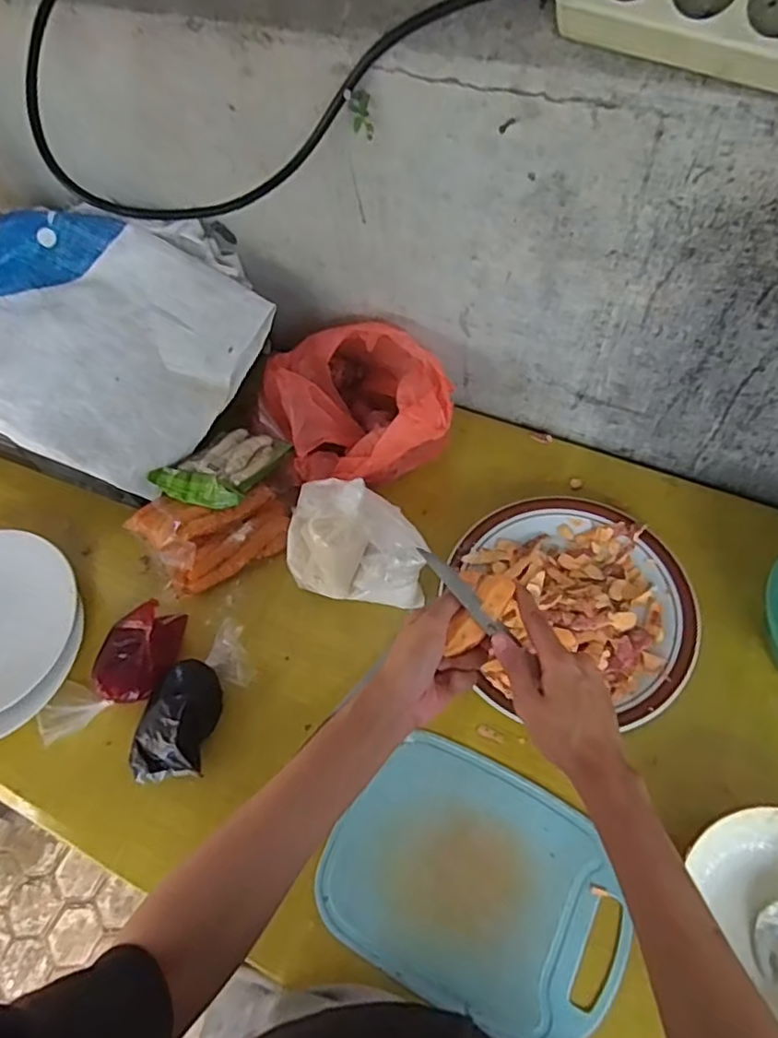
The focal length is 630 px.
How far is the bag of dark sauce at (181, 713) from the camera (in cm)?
59.5
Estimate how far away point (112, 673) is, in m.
0.60
